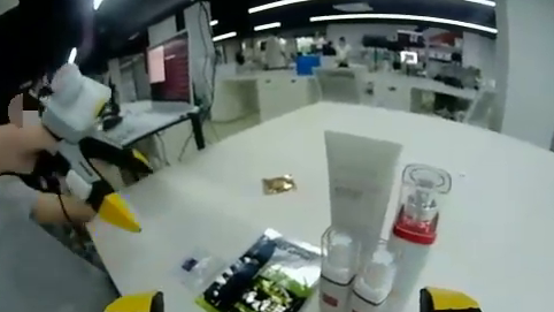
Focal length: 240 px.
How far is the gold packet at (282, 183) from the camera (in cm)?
51.2
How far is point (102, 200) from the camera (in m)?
0.183
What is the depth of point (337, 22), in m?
4.368
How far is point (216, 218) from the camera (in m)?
0.414
